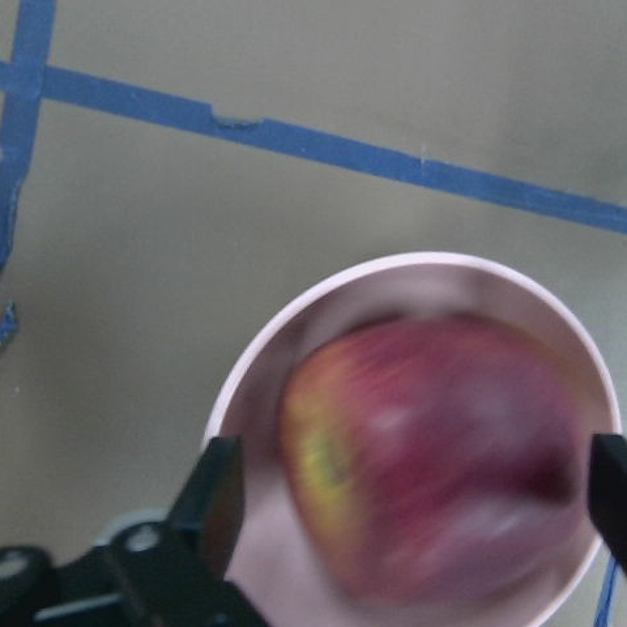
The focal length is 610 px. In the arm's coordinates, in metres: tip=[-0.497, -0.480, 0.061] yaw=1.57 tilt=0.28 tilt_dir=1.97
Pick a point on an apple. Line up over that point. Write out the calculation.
Apple: at (430, 434)
Where the gripper would land: (413, 459)
Gap right in the picture ≈ 0.002 m
Gap up in the picture ≈ 0.010 m
Picture right, in the arm's axes = (cos(yaw), sin(yaw)) = (cos(1.57), sin(1.57)) = (0.001, 1.000)
Picture up, in the arm's axes = (-sin(yaw), cos(yaw)) = (-1.000, 0.001)
Move = gap right × picture right + gap up × picture up = 0.002 × (0.001, 1.000) + 0.010 × (-1.000, 0.001) = (-0.010, 0.002) m
Target = tip + move = (-0.497, -0.480) + (-0.010, 0.002) = (-0.507, -0.478) m
Length of the move = √((-0.010)² + 0.002²) = 0.010 m
Already lined up (within 0.02 m)? 0.010 < 0.02, so yes
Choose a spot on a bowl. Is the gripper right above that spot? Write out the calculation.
Bowl: at (276, 567)
Where the gripper would land: (413, 459)
Gap right in the picture ≈ -0.033 m
Gap up in the picture ≈ -0.052 m
Picture right, in the arm's axes = (cos(yaw), sin(yaw)) = (cos(1.57), sin(1.57)) = (0.001, 1.000)
Picture up, in the arm's axes = (-sin(yaw), cos(yaw)) = (-1.000, 0.001)
Move = gap right × picture right + gap up × picture up = -0.033 × (0.001, 1.000) + (-0.052) × (-1.000, 0.001) = (0.052, -0.033) m
Target = tip + move = (-0.497, -0.480) + (0.052, -0.033) = (-0.445, -0.513) m
Length of the move = √(0.052² + (-0.033)²) = 0.062 m
Lined up (within 0.02 m)? 0.062 ≥ 0.02, so no
